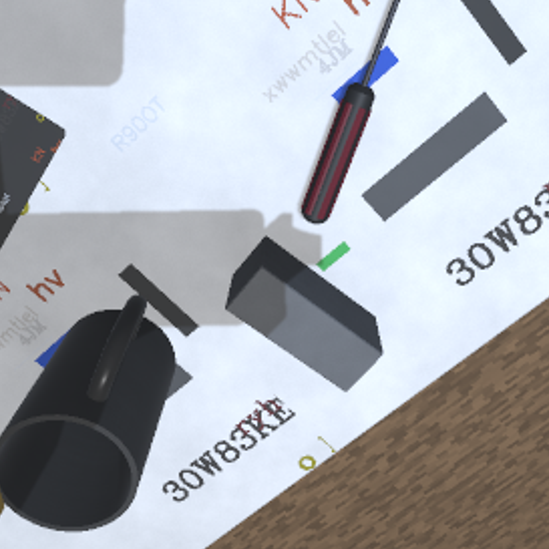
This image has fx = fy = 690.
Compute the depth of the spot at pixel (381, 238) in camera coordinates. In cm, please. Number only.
39.4
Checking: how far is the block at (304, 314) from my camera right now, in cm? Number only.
36.4
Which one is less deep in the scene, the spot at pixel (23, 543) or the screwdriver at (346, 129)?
screwdriver at (346, 129)
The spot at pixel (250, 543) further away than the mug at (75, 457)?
yes
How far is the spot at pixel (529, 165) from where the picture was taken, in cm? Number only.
37.3
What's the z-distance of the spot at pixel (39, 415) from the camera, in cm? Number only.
32.3
